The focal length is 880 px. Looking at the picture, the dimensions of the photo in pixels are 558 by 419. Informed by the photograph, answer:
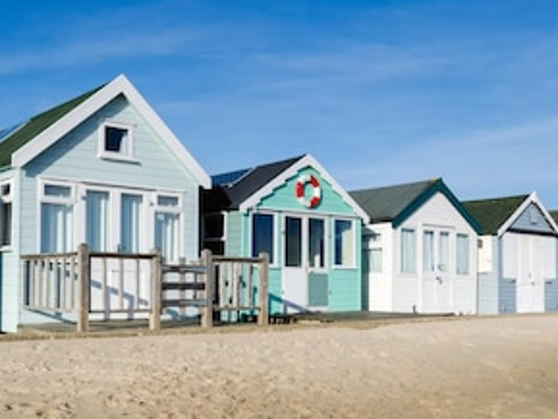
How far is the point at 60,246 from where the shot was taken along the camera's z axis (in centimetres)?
1715

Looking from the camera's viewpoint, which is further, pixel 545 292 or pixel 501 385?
pixel 545 292

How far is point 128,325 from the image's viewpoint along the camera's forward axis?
54.5 feet

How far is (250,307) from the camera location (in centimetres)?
1825

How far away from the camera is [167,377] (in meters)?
11.1

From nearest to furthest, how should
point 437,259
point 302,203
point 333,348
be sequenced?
1. point 333,348
2. point 302,203
3. point 437,259

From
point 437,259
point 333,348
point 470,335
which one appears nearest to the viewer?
point 333,348

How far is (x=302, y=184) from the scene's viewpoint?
2219 cm

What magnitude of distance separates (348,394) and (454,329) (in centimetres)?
877

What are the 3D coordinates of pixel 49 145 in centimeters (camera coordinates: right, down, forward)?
(-444, -123, 1675)

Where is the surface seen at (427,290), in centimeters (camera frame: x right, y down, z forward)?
(431, 237, 2632)

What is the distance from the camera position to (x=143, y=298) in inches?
706

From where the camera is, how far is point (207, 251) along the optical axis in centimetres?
1727

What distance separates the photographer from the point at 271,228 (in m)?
21.7

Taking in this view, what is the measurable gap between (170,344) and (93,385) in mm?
3870

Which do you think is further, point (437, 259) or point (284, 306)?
point (437, 259)

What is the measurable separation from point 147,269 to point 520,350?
24.6 ft

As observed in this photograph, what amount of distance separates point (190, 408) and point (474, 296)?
19568mm

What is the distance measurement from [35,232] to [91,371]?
628cm

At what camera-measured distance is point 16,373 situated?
34.0ft

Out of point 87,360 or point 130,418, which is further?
point 87,360

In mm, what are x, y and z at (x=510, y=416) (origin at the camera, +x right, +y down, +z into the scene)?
(2760, 2477, 10922)

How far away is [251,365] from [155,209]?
22.4 ft
